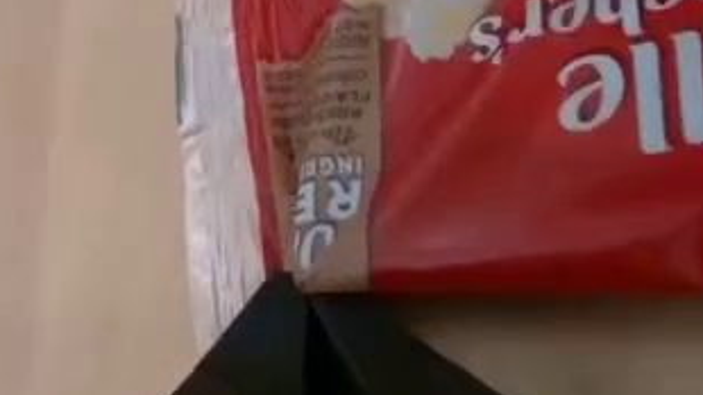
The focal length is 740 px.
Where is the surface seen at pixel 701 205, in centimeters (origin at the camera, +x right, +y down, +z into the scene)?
(3.8, 0.1, 8.9)

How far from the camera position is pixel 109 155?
4.97 inches

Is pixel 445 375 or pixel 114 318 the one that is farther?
pixel 114 318

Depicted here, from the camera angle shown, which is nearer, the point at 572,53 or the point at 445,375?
the point at 445,375

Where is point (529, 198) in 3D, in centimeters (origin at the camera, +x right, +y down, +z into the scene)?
(2.1, 0.0, 9.4)

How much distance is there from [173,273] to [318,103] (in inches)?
1.40

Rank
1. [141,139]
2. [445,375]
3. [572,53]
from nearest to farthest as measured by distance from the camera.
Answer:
1. [445,375]
2. [572,53]
3. [141,139]

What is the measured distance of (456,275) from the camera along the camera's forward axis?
3.69 inches

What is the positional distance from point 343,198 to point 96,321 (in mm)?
47

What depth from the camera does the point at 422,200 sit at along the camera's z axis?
0.097 m

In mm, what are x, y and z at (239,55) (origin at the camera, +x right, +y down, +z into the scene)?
(-18, -23, 116)

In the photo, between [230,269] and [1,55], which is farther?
[1,55]

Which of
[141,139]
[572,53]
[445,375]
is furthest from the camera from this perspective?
[141,139]

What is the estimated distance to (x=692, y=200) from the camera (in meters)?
0.089

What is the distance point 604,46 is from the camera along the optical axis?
9.6cm

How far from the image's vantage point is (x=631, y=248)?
0.089 m

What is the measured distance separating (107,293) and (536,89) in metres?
0.072

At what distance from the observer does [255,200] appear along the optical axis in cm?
10.8

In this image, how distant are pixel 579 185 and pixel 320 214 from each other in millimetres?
32

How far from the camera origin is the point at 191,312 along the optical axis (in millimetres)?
110

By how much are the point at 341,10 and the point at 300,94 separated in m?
0.014

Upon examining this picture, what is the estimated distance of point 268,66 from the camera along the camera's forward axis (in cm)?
11.2
